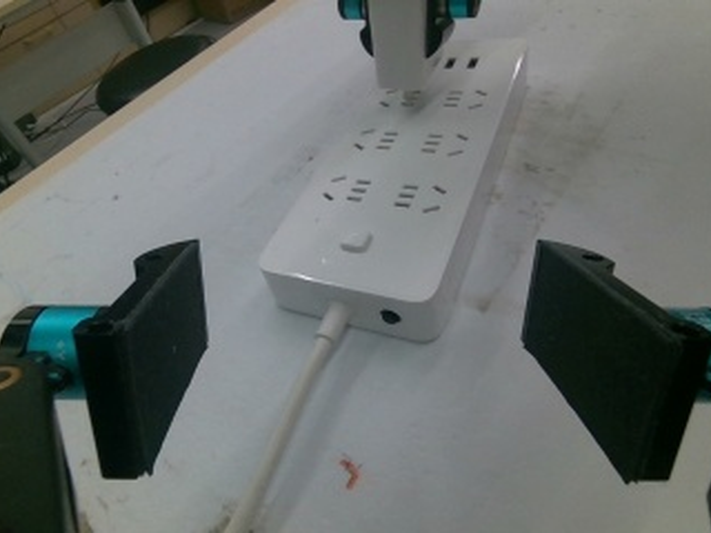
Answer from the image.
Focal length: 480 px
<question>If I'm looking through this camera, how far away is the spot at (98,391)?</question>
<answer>71 millimeters.</answer>
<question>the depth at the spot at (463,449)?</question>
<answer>183 millimeters.</answer>
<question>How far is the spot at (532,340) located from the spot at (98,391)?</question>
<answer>95 millimeters.</answer>
